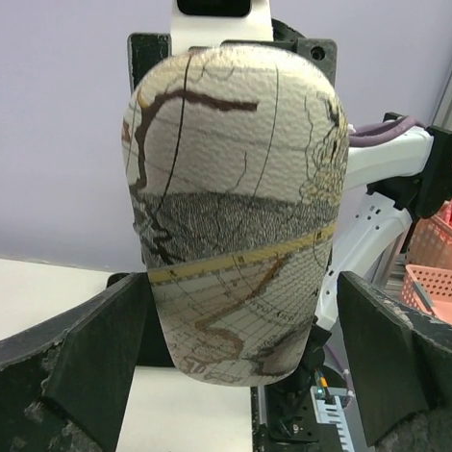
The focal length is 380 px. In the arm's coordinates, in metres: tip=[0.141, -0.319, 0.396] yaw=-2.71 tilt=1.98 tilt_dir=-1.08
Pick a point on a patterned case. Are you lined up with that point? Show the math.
Patterned case: at (235, 129)
Where the gripper would land if lowered vertically: below the picture
Offset right in the picture: about -0.008 m
Offset up in the picture: about -0.039 m (measured in the arm's xy plane; from this camera angle, the point appears above the landing spot)
Picture right, in the arm's axes = (cos(yaw), sin(yaw)) = (cos(-2.71), sin(-2.71)) = (-0.908, -0.418)
Picture up, in the arm's axes = (-sin(yaw), cos(yaw)) = (0.418, -0.908)
Move = offset right * picture right + offset up * picture up = -0.008 * (-0.908, -0.418) + (-0.039) * (0.418, -0.908) = (-0.009, 0.039) m
Target = tip + move = (0.141, -0.319) + (-0.009, 0.039) = (0.132, -0.280) m
Distance to move = sqrt((-0.009)^2 + 0.039^2) = 0.040 m
Lined up (within 0.02 m)? 0.040 >= 0.02, so no
